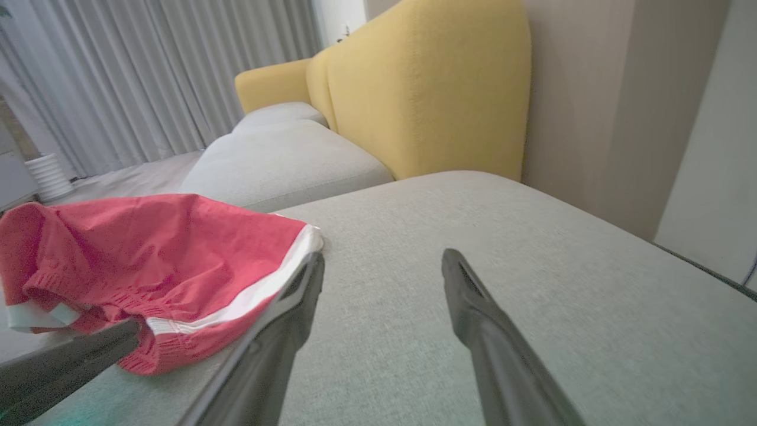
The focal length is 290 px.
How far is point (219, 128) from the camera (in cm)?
332.0
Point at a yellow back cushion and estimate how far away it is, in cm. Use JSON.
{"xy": [429, 77], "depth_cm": 58.3}
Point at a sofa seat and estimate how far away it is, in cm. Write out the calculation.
Position in the image: (277, 166)
Endpoints: (180, 190), (355, 145)
Apparent span = √((355 - 180)² + (190 - 145)²) = 181 px
True span ≈ 48.8 cm
Depth = focal length × true span / apparent span = 290 × 48.8 / 181 = 78.2 cm
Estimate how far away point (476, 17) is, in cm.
55.5
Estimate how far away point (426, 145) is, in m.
0.652
